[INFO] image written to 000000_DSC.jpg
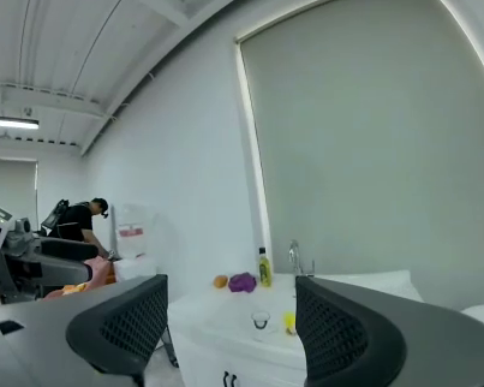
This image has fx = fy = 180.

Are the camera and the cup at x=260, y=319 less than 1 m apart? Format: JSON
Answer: {"value": true}
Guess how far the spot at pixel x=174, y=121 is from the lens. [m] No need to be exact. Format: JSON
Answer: {"value_m": 1.4}
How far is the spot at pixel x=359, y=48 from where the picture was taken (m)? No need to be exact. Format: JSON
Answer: {"value_m": 0.8}
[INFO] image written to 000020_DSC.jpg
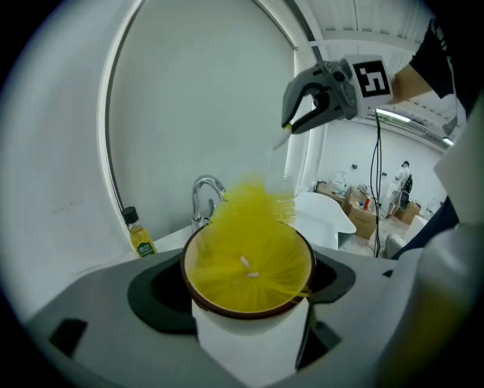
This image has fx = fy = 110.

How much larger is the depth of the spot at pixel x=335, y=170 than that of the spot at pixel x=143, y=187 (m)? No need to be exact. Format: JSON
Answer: {"value_m": 3.0}
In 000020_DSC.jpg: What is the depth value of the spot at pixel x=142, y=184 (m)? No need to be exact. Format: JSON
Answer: {"value_m": 0.4}
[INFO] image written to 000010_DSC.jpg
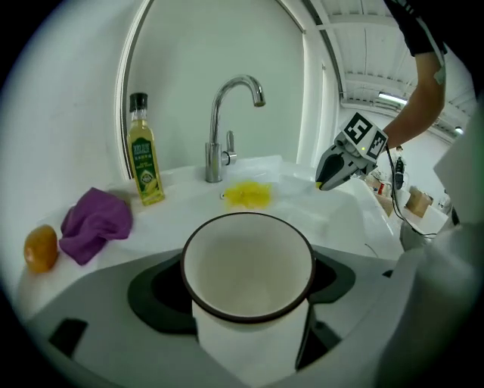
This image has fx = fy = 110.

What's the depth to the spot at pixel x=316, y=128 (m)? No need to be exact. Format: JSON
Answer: {"value_m": 1.1}
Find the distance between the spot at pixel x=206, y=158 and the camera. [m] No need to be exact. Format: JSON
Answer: {"value_m": 0.3}
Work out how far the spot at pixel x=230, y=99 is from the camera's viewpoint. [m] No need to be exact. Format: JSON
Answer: {"value_m": 0.5}
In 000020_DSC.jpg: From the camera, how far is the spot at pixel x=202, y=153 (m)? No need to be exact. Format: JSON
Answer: {"value_m": 0.5}
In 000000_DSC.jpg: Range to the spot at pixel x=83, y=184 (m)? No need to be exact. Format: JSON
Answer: {"value_m": 2.9}
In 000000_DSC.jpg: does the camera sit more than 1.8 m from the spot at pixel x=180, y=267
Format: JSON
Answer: {"value": false}
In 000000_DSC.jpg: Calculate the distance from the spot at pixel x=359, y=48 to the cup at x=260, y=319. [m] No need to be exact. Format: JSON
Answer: {"value_m": 1.6}
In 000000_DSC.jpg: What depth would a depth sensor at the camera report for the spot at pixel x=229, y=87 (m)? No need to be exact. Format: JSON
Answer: {"value_m": 1.1}
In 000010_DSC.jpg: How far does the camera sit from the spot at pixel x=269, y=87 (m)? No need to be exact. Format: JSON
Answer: {"value_m": 0.6}
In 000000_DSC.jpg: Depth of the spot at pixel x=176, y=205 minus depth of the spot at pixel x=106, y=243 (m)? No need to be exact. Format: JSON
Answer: {"value_m": -0.8}
